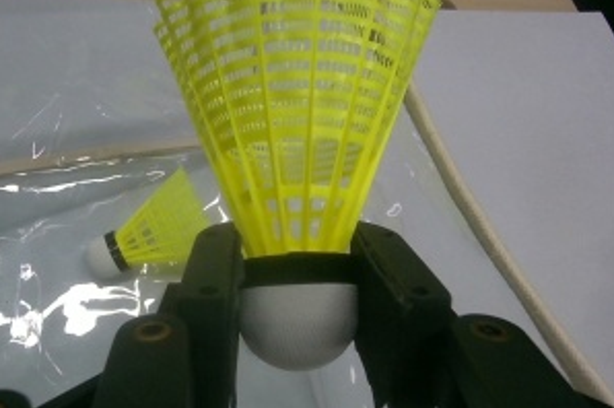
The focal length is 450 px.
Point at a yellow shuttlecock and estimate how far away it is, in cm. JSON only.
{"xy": [153, 240], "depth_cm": 27.0}
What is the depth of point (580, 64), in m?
0.53
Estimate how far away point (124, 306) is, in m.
0.29
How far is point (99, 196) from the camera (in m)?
0.31
